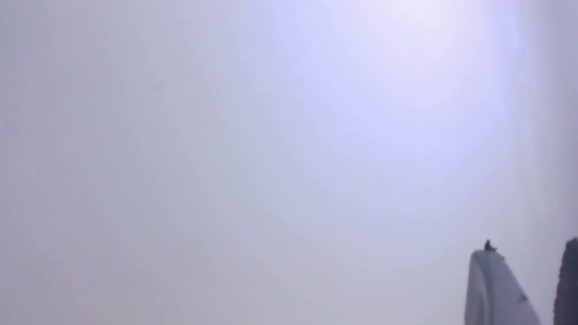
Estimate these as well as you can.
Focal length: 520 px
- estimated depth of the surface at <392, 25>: 0.41 m
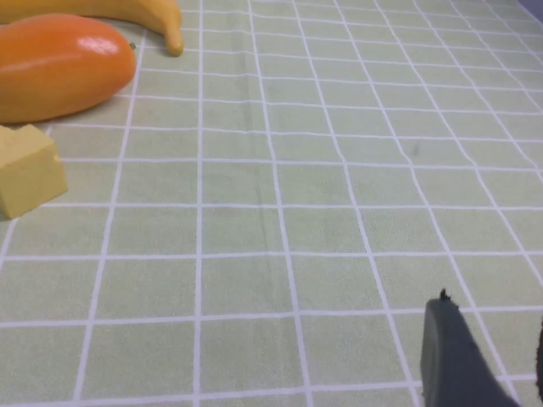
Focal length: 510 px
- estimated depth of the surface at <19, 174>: 0.28 m
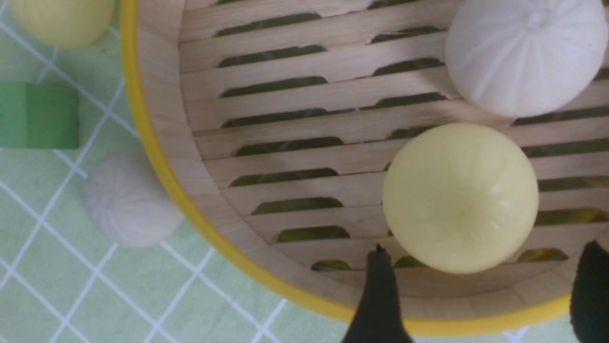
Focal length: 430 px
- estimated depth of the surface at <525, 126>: 0.17 m
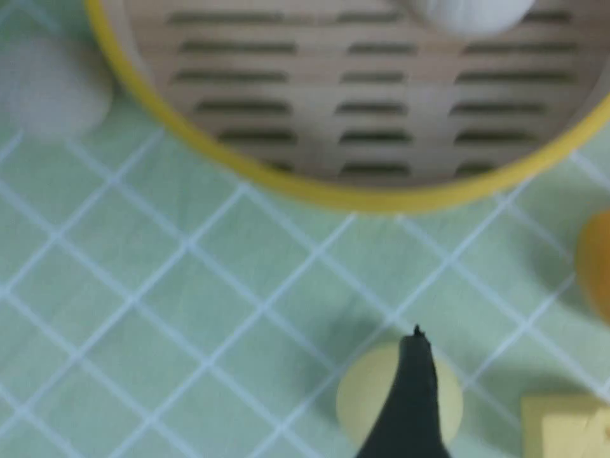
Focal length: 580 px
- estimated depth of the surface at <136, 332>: 0.29 m
